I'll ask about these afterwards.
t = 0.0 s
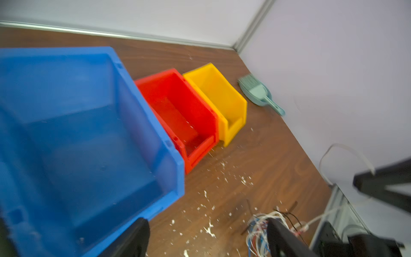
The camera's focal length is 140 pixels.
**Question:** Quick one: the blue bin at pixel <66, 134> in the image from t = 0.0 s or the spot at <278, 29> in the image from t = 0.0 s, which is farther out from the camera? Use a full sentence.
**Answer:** Of the spot at <278, 29> in the image from t = 0.0 s and the blue bin at pixel <66, 134> in the image from t = 0.0 s, the more distant from the viewpoint is the spot at <278, 29> in the image from t = 0.0 s.

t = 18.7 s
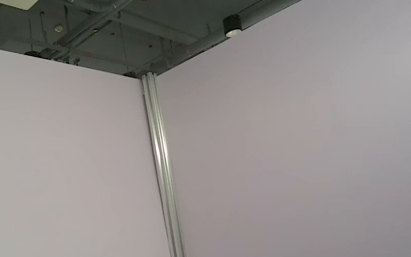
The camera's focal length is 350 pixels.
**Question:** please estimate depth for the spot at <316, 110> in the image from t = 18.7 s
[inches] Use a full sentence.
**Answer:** Judging by eye, the spot at <316, 110> in the image from t = 18.7 s is 28.5 in from the camera.

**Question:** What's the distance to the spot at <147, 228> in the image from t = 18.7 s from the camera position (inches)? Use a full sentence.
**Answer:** From where the picture was taken, the spot at <147, 228> in the image from t = 18.7 s is about 32.2 in away.

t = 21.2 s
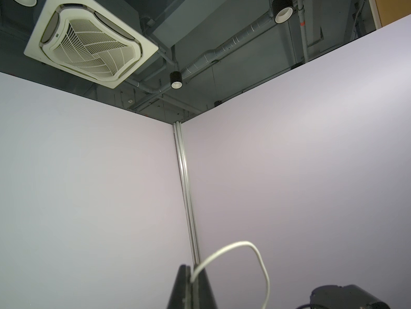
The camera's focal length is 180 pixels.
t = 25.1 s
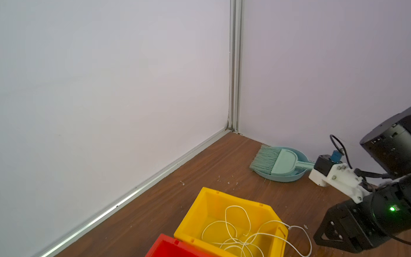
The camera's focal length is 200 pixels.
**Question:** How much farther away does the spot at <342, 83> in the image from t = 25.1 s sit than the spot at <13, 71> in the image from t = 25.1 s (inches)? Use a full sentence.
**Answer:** Compared with the spot at <13, 71> in the image from t = 25.1 s, the spot at <342, 83> in the image from t = 25.1 s is farther from the lens by 7.4 in.

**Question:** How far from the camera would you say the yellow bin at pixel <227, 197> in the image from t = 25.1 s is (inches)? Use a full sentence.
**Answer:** In camera coordinates, the yellow bin at pixel <227, 197> in the image from t = 25.1 s has a depth of 15.1 in.

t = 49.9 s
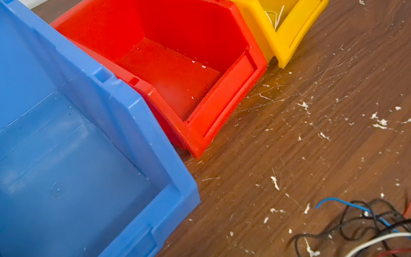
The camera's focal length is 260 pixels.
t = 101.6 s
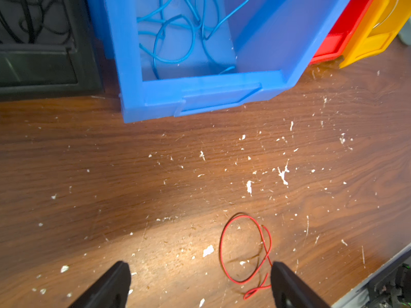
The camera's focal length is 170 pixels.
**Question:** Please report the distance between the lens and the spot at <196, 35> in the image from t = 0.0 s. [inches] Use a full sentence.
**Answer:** Along the camera's viewing axis, the spot at <196, 35> in the image from t = 0.0 s is 21.9 in out.

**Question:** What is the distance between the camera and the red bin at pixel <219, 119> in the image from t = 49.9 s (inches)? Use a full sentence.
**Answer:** The z-distance from the camera to the red bin at pixel <219, 119> in the image from t = 49.9 s is 9.2 in.

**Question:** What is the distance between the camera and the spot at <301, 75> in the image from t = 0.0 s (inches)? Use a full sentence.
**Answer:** The spot at <301, 75> in the image from t = 0.0 s sits 22.1 in from the camera.

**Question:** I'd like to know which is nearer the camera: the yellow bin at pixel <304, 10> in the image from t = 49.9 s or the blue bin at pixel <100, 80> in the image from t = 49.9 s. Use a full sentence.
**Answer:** Of the yellow bin at pixel <304, 10> in the image from t = 49.9 s and the blue bin at pixel <100, 80> in the image from t = 49.9 s, the lower depth value goes to the blue bin.

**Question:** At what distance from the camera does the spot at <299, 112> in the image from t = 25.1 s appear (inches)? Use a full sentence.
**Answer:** Judging by eye, the spot at <299, 112> in the image from t = 25.1 s is 23.4 in from the camera.

